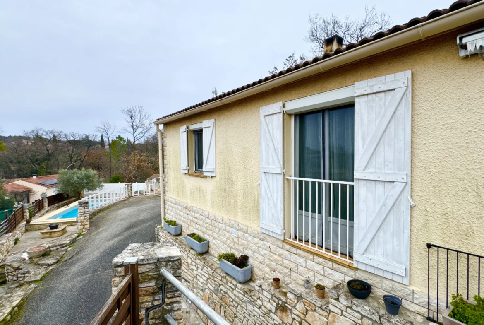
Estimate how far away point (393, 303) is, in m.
2.41
